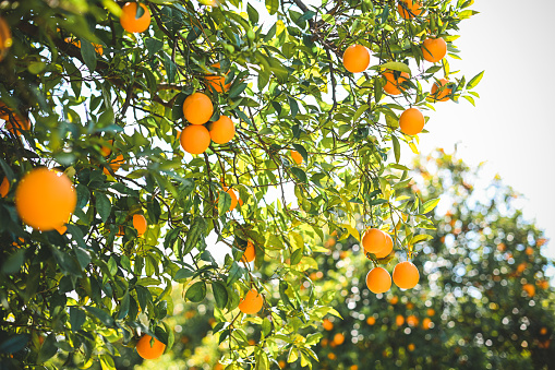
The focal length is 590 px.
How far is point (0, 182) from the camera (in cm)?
112.4
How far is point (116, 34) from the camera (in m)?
1.318
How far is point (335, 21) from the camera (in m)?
1.375
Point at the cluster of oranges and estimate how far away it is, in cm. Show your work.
Position in the image: (381, 274)
Opposite edges: (366, 230), (402, 288)
Apparent size = √((402 - 366)² + (288 - 230)²) = 68 px
Actual size ≈ 15.2 cm
Depth = focal length × actual size / apparent size = 590 × 15.2 / 68 = 131.9 cm
